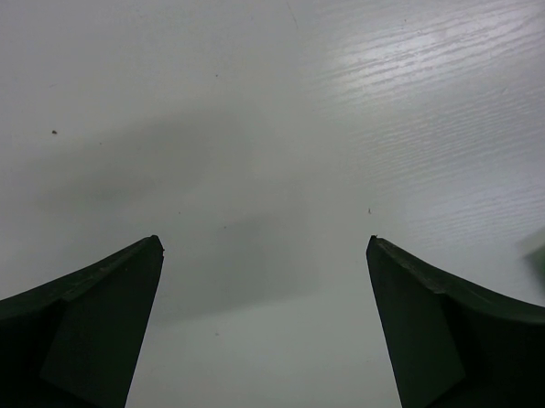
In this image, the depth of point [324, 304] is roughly 10 in.
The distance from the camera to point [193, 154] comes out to 9 in.
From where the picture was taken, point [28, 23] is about 9 in away.
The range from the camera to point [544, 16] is 8 in.
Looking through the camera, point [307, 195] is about 10 in away.
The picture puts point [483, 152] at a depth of 9 in.
